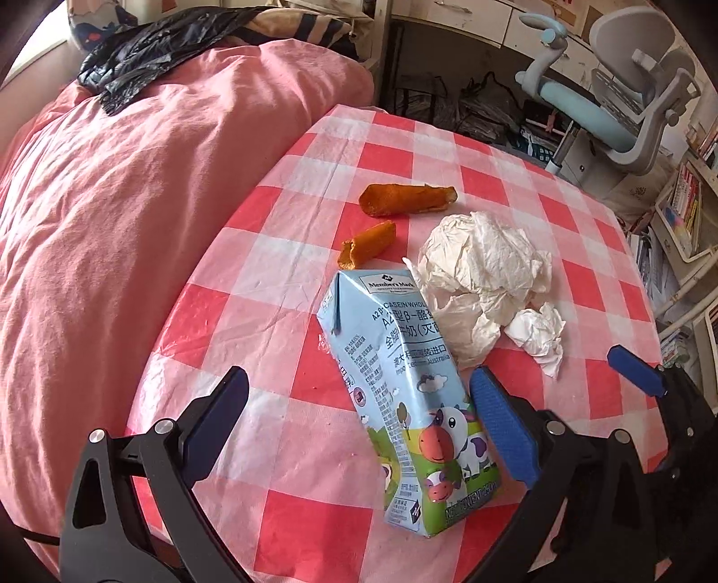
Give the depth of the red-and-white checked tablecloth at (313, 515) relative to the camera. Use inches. 4.2 in.
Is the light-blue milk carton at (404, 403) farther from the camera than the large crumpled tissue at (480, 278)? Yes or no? No.
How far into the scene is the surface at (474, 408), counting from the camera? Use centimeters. 10.1 cm.
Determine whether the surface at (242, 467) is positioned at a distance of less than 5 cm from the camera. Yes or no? No.
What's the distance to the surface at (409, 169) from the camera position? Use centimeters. 26.5 cm.
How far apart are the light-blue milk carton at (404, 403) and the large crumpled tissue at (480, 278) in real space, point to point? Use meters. 0.101 m.
